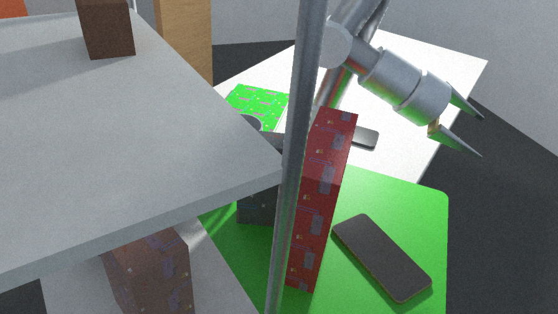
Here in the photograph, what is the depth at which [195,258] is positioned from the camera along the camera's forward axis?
0.549 meters

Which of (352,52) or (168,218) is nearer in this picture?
(168,218)

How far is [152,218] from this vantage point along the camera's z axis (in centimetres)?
25.4

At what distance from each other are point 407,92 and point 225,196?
1.328ft

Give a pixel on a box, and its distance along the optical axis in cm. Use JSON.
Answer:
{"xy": [151, 275], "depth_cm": 35.7}

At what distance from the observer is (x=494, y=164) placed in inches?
93.86

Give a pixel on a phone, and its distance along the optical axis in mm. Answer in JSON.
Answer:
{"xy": [382, 258], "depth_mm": 586}

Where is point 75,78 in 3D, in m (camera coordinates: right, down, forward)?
(-0.210, -0.081, 0.390)

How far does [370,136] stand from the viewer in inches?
33.56

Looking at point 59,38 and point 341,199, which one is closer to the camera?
point 59,38

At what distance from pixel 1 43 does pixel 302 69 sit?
0.398 metres

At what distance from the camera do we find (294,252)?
49.5 cm

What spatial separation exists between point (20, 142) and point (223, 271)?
0.318 metres

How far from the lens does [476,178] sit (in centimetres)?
225.4

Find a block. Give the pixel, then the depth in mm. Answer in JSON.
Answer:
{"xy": [106, 28], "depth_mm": 413}

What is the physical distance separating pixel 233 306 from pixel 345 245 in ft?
0.674

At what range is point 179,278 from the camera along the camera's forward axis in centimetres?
39.1

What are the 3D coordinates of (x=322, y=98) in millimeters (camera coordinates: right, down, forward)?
(81, -107, 692)

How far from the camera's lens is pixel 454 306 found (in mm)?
1568

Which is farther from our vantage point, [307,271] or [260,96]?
[260,96]
